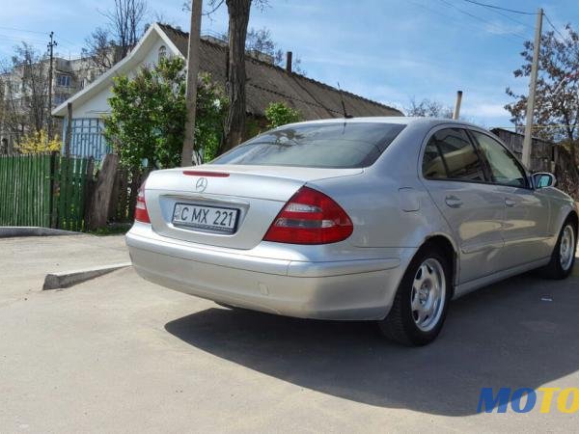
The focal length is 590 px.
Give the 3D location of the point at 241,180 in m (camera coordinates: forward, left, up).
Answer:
(3.45, 0.28, 0.21)

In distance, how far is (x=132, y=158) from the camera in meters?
10.7

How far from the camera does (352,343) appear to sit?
12.9 ft

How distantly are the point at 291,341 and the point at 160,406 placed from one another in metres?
1.25

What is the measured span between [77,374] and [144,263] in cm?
84

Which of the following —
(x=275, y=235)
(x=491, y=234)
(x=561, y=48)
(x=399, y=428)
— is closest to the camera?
(x=399, y=428)

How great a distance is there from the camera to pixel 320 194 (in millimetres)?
3205

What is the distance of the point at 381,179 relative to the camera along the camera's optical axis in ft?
11.6

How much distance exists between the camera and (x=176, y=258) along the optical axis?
142 inches

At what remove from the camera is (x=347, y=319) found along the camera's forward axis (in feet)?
11.0

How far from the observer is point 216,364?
11.6 feet

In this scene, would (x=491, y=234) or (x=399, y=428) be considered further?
(x=491, y=234)

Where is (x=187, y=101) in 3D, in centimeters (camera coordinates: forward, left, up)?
(918, 158, 179)

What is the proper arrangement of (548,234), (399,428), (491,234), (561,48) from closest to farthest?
(399,428) → (491,234) → (548,234) → (561,48)

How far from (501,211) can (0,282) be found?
15.7 feet

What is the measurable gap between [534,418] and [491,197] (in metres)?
2.07

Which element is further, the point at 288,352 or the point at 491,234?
the point at 491,234

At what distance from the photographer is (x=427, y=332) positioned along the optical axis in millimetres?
3866

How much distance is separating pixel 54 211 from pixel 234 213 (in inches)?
302

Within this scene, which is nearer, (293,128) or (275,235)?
(275,235)

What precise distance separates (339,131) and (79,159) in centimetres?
730

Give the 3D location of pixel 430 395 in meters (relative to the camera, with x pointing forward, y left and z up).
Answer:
(3.11, -0.74, -0.94)

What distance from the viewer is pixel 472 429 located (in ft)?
8.96
